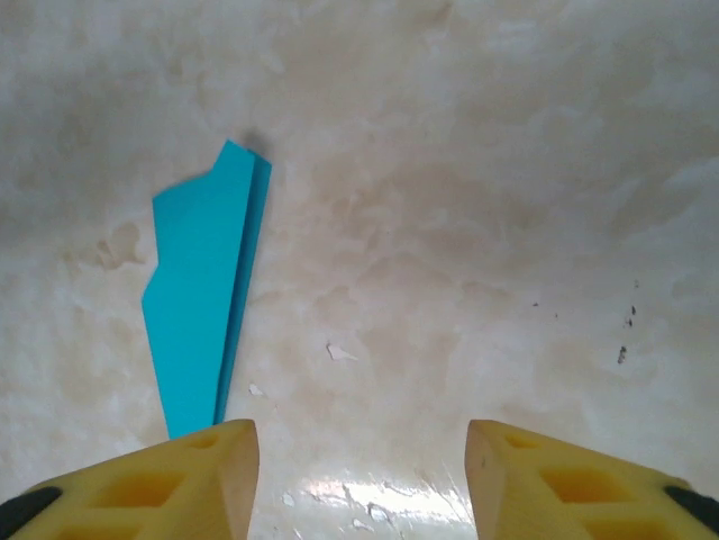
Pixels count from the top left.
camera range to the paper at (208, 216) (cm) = 21.8
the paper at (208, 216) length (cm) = 14.2
